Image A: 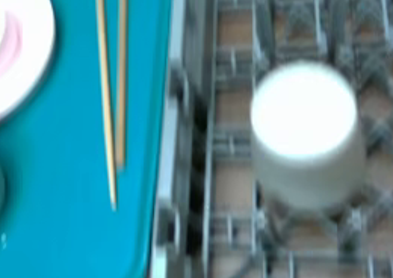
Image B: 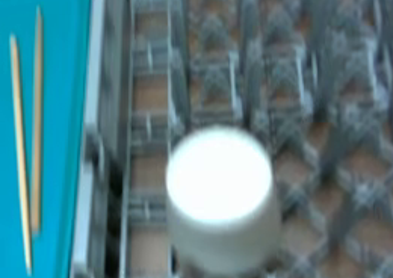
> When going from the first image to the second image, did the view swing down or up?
Up
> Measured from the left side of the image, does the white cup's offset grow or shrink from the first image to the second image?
Shrink
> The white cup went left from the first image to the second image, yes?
Yes
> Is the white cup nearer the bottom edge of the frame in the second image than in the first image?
Yes
